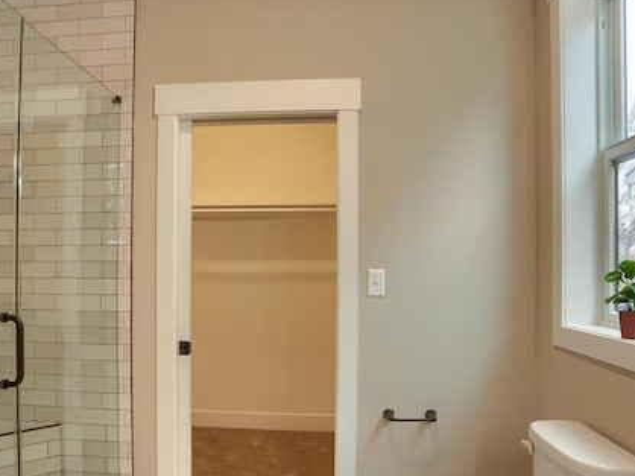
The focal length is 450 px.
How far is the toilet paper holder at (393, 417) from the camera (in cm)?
189.4
